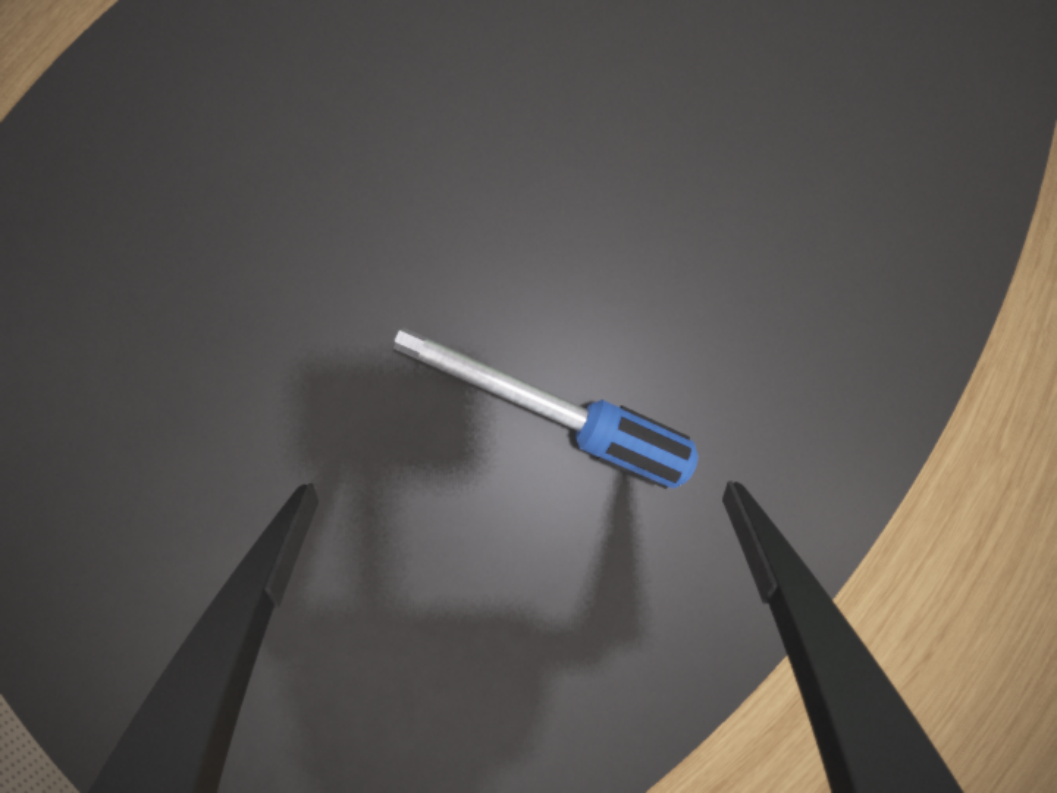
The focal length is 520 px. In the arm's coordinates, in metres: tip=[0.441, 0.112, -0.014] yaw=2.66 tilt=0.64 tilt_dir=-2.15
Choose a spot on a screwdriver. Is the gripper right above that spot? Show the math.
Screwdriver: pixel (595, 425)
Spot straight below the gripper: (507, 475)
Offset right in the image ≈ 0.027 m
Offset up in the image ≈ 0.017 m
Image right, in the arm's axes = (cos(yaw), sin(yaw)) = (cos(2.66), sin(2.66)) = (-0.886, 0.463)
Image up, in the arm's axes = (-sin(yaw), cos(yaw)) = (-0.463, -0.886)
Move = offset right × image right + offset up × image up = 0.027 × (-0.886, 0.463) + 0.017 × (-0.463, -0.886) = (-0.032, -0.003) m
Target = tip + move = (0.441, 0.112) + (-0.032, -0.003) = (0.409, 0.109) m
Length of the move = √((-0.032)² + (-0.003)²) = 0.032 m
Lined up (within 0.02 m)? 0.032 ≥ 0.02, so no
